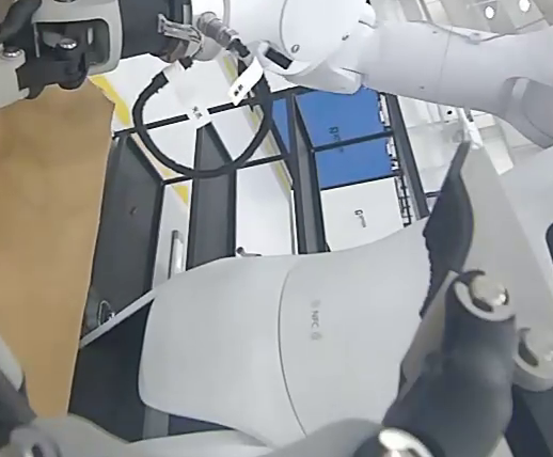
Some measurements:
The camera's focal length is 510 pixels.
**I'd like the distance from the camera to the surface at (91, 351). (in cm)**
approx. 88.7 centimetres

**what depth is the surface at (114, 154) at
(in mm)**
approx. 1872 millimetres

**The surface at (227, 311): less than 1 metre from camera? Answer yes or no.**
yes

